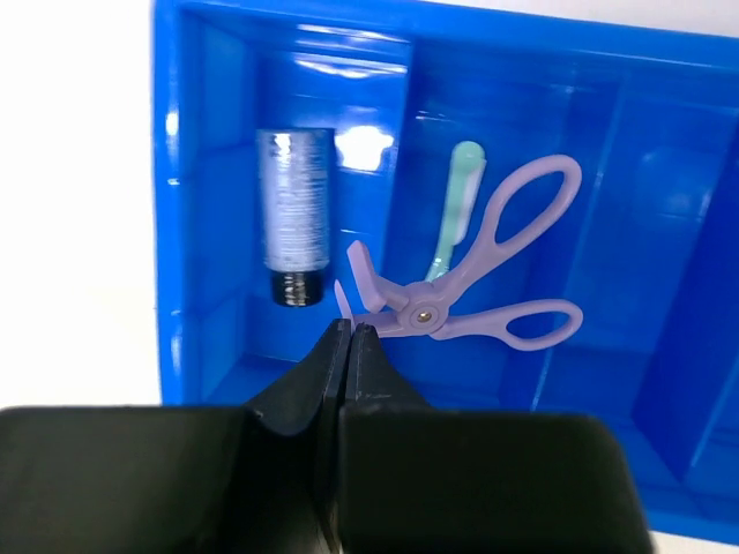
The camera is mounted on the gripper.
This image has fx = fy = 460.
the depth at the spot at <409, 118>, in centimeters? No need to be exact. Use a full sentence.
Along the camera's viewing axis, the spot at <409, 118> is 23 centimeters out.

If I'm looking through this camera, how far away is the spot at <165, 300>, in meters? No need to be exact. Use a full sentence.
Along the camera's viewing axis, the spot at <165, 300> is 0.20 meters out.

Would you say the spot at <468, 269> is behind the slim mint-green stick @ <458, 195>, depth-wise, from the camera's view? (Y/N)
N.

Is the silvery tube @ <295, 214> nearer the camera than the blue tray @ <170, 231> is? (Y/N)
N.

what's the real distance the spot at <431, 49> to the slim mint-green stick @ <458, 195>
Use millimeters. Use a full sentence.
Measured point to point, the spot at <431, 49> and the slim mint-green stick @ <458, 195> are 85 millimeters apart.

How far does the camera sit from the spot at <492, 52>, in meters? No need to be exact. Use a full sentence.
The spot at <492, 52> sits 0.16 meters from the camera.

